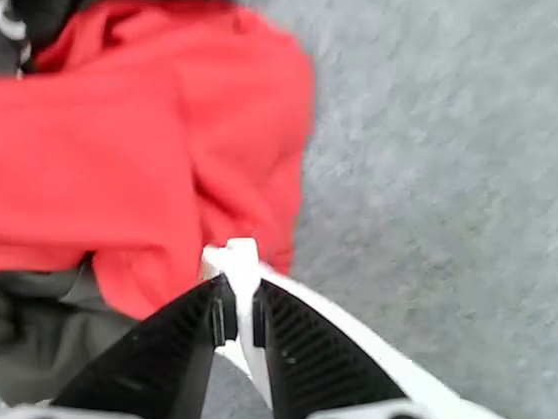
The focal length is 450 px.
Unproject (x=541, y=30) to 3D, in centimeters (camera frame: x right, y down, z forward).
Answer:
(14.2, -9.7, 25.2)

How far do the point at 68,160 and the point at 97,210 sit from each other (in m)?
0.02

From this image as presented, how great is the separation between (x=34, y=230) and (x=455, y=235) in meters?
0.21

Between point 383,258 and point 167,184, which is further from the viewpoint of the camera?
point 383,258

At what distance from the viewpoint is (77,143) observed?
0.15 meters

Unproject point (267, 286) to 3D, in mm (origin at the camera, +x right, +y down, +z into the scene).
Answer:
(-3, 21, 126)

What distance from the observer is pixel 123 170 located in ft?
0.49

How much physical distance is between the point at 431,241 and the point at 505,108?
82mm

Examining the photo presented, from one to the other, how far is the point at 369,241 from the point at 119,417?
0.616 ft

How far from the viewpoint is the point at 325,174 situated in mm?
235

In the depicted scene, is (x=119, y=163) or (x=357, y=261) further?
(x=357, y=261)

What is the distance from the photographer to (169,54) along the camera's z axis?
6.85 inches

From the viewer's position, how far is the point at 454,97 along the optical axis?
0.25 metres

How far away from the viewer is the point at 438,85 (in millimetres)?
243

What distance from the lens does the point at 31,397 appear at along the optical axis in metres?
0.18

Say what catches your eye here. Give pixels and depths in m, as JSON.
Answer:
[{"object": "olive-grey garment", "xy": [18, 345], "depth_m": 0.178}, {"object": "crumpled red shirt", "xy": [127, 159], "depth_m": 0.150}]

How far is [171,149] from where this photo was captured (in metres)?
0.16
